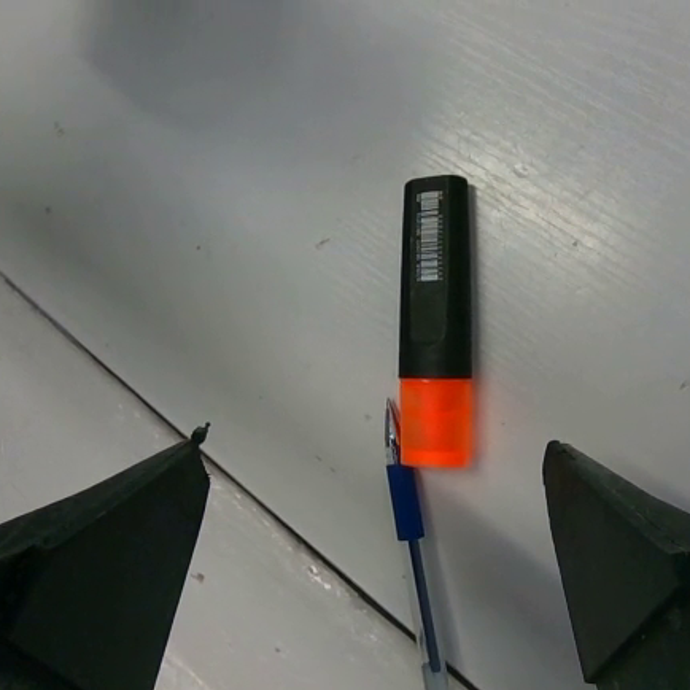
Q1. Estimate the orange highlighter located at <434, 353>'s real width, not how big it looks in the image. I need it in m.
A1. About 0.025m.

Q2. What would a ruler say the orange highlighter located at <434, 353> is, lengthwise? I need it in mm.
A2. About 103mm.

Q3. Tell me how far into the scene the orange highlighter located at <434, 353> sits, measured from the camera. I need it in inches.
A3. About 8.7in.

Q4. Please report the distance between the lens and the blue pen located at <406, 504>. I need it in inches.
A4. About 9.3in.

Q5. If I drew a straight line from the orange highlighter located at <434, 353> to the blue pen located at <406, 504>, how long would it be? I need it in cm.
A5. About 5.9cm.

